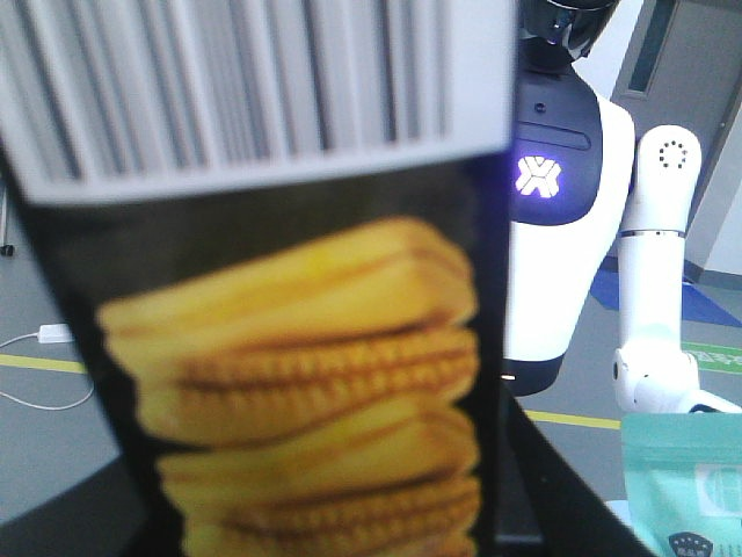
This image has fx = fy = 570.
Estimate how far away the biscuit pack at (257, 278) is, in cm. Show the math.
Actual size ≈ 4.7 cm
Edges: (46, 278), (506, 278)
Size in the image = 506 − 46 = 460 px
Depth = focal length × actual size ÷ size in the image = 570 × 4.7 ÷ 460 = 5.8 cm
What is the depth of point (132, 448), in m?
0.07
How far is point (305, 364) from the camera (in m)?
0.06
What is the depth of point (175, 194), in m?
0.05
